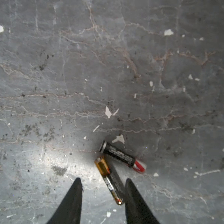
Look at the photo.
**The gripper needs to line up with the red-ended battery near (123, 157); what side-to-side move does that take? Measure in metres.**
right: 0.018

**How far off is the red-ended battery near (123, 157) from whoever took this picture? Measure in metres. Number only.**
0.108

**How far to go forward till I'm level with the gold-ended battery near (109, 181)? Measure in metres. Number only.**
0.012

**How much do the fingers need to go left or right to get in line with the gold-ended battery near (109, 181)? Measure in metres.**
right: 0.006

